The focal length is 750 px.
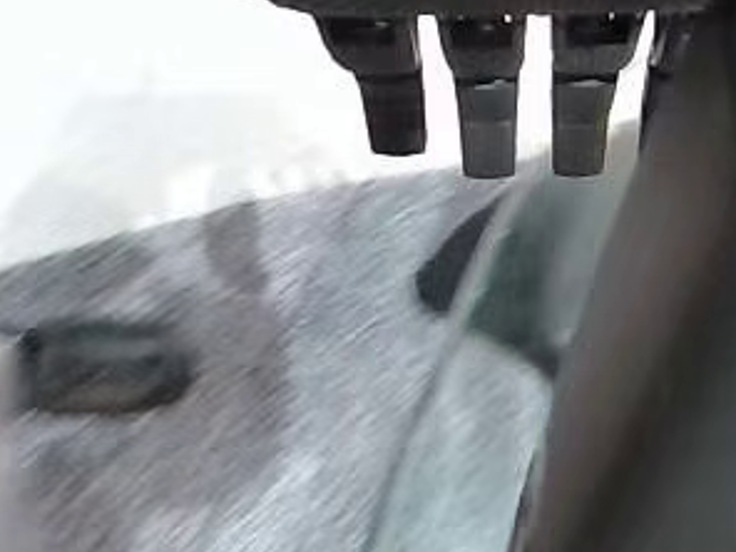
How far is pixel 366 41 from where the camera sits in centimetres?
12.2

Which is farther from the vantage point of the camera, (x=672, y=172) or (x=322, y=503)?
(x=322, y=503)

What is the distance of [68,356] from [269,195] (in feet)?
0.58

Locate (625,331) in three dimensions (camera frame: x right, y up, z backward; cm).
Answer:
(2.6, -0.6, -7.4)

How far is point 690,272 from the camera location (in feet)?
0.20

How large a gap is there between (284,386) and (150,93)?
0.25 meters

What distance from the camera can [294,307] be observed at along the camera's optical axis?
2.096ft

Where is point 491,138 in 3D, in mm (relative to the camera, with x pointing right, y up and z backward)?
(30, 34, -187)

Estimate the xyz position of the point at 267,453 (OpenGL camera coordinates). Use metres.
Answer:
(-0.071, -0.135, -0.631)

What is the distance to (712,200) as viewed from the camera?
5.7cm

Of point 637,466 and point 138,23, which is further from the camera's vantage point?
point 138,23

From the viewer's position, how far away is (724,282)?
0.188ft

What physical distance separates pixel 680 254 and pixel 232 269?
0.58 metres

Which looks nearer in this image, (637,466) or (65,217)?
(637,466)

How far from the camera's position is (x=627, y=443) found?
0.244 ft

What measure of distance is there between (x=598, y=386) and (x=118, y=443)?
0.57 m

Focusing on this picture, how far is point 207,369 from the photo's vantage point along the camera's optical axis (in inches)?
24.44

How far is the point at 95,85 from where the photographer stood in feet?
2.03

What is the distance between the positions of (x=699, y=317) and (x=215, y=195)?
1.946 ft

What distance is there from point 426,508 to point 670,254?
622 mm

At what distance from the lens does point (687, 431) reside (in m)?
0.07
